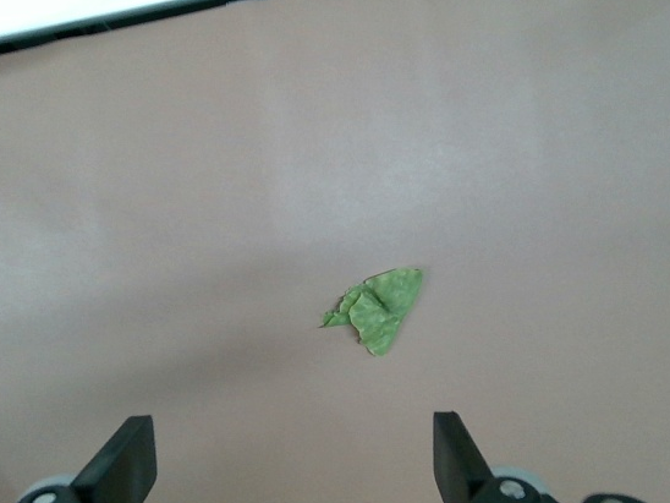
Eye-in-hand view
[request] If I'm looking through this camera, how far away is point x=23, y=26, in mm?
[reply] I'd say 544 mm.
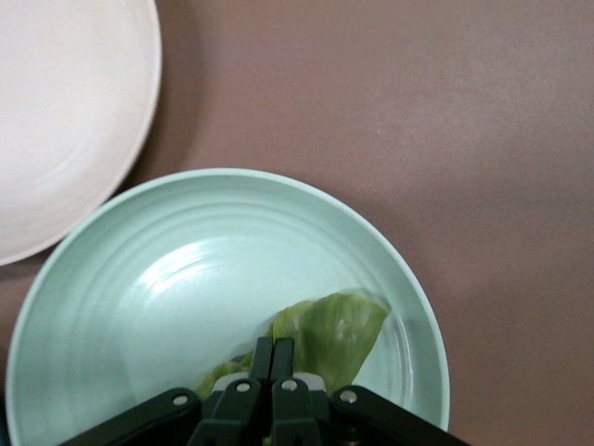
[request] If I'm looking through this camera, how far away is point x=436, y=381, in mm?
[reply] I'd say 153 mm.
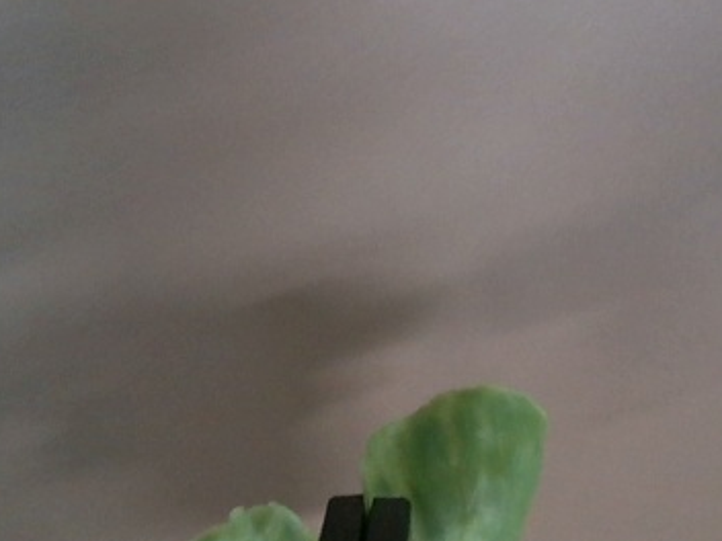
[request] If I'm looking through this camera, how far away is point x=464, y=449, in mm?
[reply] I'd say 166 mm.
